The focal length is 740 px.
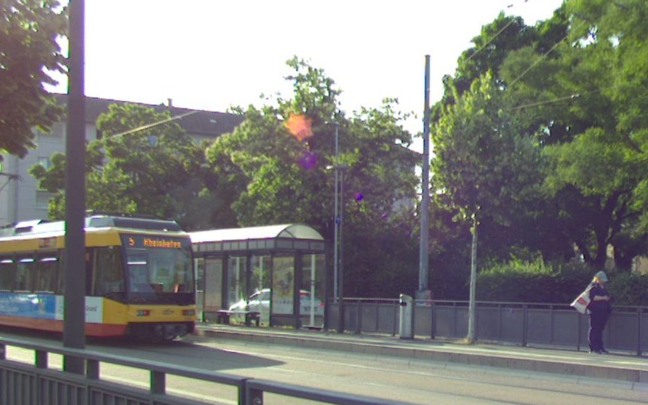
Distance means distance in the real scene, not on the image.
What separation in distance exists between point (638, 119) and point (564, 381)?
10808mm

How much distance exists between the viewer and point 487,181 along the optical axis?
15.9m

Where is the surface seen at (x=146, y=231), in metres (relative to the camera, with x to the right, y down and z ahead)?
(-4.40, 0.76, 19.86)

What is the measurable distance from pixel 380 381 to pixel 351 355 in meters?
3.73

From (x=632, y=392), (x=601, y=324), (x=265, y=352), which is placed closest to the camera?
(x=632, y=392)

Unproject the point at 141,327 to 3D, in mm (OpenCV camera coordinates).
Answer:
(-4482, 3091, 19414)

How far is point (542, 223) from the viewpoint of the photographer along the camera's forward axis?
3439 centimetres

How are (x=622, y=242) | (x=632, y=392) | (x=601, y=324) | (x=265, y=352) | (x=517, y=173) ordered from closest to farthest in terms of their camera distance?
(x=632, y=392) < (x=601, y=324) < (x=517, y=173) < (x=265, y=352) < (x=622, y=242)

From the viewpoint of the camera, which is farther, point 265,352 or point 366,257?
point 366,257

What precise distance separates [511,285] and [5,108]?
2213 centimetres

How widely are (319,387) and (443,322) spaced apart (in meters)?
6.81

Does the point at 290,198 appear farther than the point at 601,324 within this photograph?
Yes

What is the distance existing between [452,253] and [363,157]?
21.7ft

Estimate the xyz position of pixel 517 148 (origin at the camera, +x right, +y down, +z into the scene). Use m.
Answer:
(4.10, -1.13, 15.36)

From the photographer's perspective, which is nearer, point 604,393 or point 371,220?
point 604,393

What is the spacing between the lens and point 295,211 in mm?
36283

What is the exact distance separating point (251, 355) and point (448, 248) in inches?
747

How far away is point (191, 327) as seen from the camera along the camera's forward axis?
19.0 m

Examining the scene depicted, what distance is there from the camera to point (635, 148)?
2349 centimetres

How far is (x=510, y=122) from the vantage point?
1630 cm

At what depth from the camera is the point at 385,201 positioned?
34.5 metres

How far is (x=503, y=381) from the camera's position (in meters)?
12.1

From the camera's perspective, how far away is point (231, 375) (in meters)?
13.3
